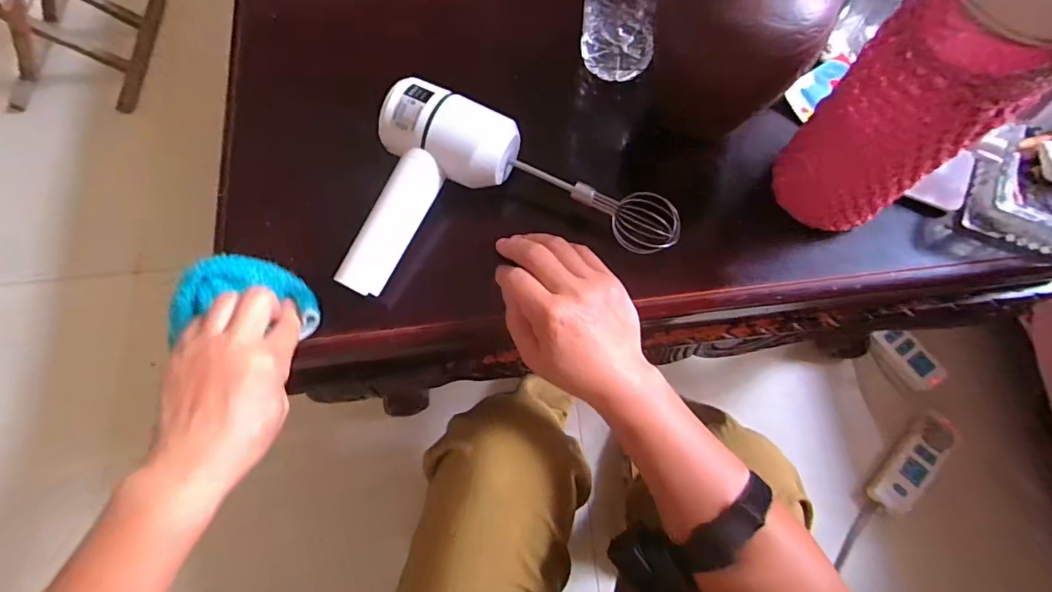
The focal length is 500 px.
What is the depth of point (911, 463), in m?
0.77
